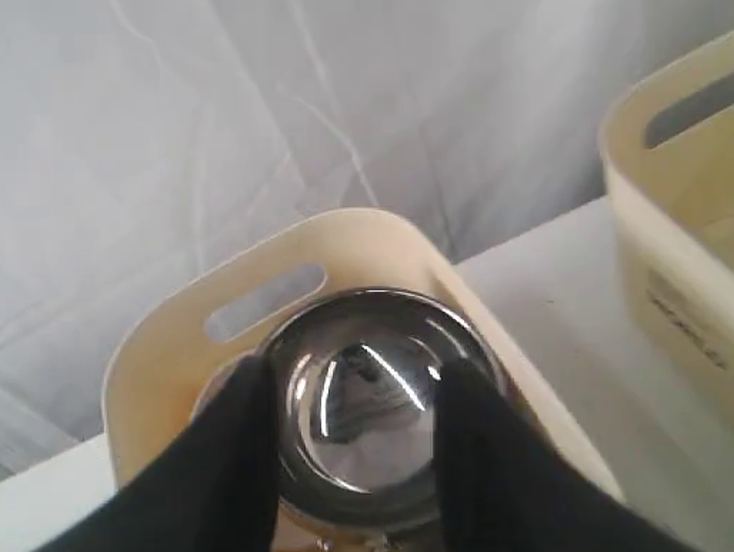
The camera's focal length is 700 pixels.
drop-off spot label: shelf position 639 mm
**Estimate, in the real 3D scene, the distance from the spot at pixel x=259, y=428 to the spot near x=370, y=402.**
around 27.1cm

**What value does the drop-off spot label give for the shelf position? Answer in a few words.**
639 mm

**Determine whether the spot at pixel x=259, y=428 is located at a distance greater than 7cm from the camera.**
yes

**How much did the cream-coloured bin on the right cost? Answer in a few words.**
Can't tell from the photo.

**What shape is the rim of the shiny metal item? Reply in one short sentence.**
Its rim is round.

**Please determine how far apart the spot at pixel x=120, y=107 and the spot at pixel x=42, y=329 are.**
around 19.9cm

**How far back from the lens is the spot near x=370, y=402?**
around 36.2cm

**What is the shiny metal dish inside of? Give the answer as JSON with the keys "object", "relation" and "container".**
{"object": "shiny metal dish", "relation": "in", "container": "cream plastic bin with a handle slot"}

